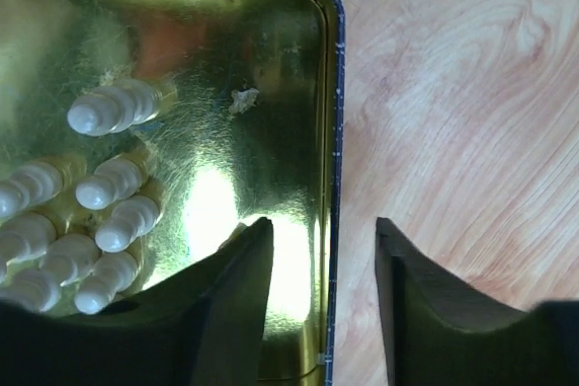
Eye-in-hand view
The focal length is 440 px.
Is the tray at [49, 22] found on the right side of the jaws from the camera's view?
No.

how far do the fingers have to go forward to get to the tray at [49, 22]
About 6.0 centimetres.

